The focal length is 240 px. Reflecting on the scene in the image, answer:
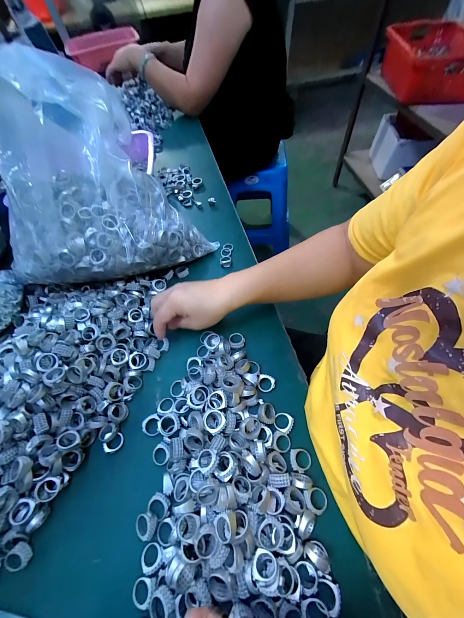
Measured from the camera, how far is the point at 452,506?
12.0 centimetres

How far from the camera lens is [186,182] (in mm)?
595

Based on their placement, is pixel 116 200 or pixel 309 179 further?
pixel 309 179

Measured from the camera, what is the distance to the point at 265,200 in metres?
1.45

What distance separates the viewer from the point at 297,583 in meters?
0.23

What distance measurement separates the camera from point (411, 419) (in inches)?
6.28

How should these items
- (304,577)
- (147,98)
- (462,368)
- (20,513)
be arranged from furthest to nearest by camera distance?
(147,98), (20,513), (304,577), (462,368)

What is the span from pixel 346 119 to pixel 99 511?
2277 millimetres

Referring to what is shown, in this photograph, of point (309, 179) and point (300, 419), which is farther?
point (309, 179)

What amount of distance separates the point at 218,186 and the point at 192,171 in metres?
0.09

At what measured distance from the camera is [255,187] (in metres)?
1.05

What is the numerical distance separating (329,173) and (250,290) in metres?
1.59

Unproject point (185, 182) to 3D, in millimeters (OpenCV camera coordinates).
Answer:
(-114, -307, 593)

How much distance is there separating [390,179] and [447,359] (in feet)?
4.46

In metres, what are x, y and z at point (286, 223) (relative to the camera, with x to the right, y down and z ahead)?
(0.285, -0.444, 1.264)

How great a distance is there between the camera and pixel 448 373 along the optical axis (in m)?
0.15

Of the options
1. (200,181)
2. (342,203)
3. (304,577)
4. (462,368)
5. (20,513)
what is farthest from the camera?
(342,203)

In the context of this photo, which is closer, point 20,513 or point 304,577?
point 304,577

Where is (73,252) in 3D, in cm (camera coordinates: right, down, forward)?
(-21.6, -7.7, 33.2)

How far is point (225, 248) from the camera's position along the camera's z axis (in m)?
0.47

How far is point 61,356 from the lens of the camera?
321 millimetres

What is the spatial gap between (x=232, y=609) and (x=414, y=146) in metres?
1.50

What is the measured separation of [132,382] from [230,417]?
0.16 meters
